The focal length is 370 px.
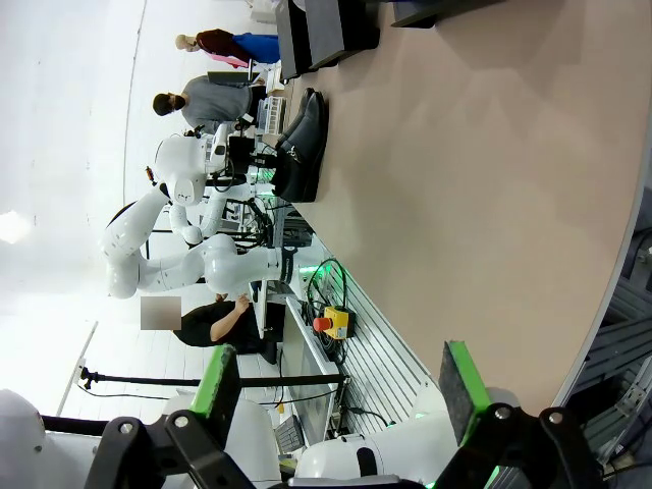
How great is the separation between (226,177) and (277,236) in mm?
1319

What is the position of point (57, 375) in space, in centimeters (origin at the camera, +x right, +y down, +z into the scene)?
(-245.5, 111.3, 254.4)

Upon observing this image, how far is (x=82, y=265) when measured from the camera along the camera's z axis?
4.02 metres

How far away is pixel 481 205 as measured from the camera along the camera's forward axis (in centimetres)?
34.4

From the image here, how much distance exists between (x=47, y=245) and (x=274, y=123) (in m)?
3.79

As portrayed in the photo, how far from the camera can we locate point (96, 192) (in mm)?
3879

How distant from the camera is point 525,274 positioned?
11.25 inches

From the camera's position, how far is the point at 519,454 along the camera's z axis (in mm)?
88

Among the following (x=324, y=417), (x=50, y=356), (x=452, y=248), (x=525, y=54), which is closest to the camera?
(x=525, y=54)

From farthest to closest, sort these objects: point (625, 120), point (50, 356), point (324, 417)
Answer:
point (50, 356) → point (324, 417) → point (625, 120)

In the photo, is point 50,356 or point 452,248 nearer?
point 452,248

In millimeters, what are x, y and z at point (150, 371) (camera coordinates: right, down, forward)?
(-1571, 1042, 2842)

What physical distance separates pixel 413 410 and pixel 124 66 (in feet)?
15.31

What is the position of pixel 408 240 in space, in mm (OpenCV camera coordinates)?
(101, -14, 478)

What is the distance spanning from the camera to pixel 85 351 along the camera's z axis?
111.99 inches

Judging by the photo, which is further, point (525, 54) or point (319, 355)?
point (319, 355)

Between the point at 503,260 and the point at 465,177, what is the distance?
10.3cm

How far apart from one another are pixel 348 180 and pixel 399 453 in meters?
0.48

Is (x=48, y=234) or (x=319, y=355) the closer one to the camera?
(x=319, y=355)

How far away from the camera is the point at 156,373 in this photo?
2.84m

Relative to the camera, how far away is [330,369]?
3.442 ft

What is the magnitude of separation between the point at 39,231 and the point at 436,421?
509.0 centimetres

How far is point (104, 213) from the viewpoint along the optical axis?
3.98 metres
